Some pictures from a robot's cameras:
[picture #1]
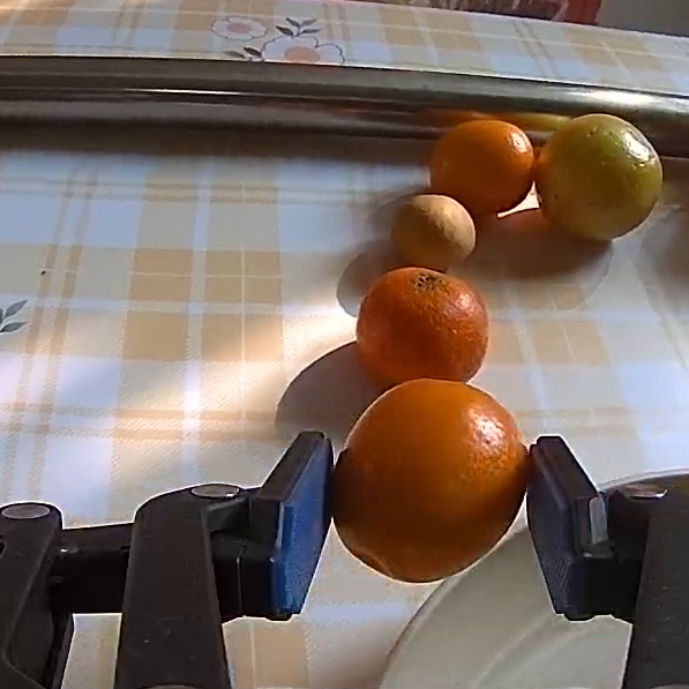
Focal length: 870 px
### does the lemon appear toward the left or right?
right

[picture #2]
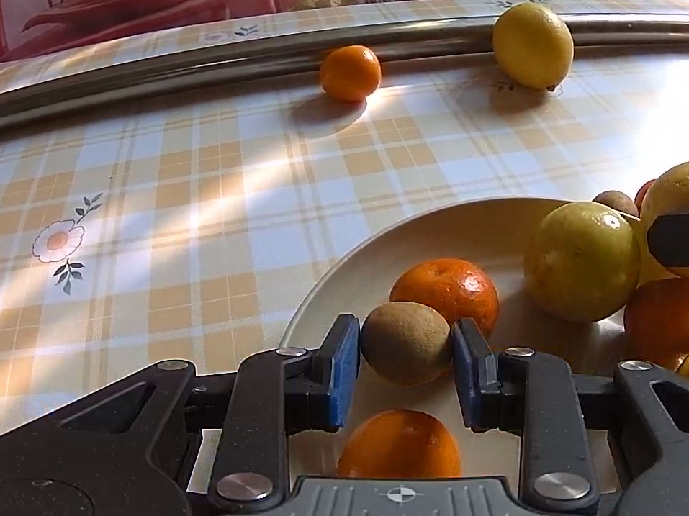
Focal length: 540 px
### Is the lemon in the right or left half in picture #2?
right

